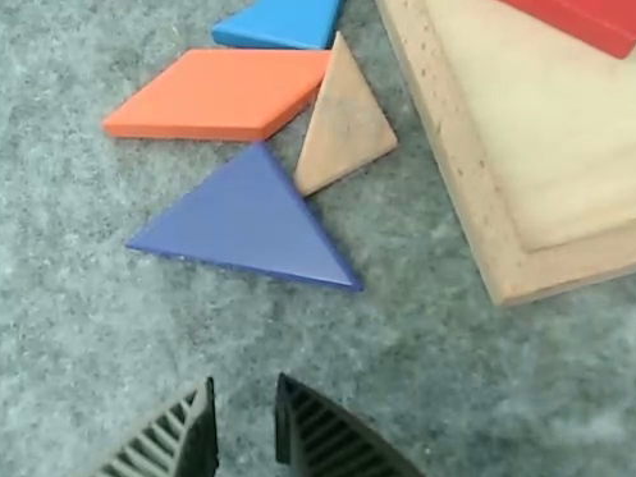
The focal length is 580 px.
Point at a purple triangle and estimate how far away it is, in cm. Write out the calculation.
Location: (251, 223)
Opposite edges: (244, 269), (265, 147)
Size in the image = √((265 − 244)² + (269 − 147)²) = 124 px
Physical size ≈ 3.3 cm
Distance from the camera = focal length × physical size ÷ size in the image = 580 × 3.3 ÷ 124 = 15.4 cm
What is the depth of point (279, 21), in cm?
17.3
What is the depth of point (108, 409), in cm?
16.0
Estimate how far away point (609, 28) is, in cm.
15.3
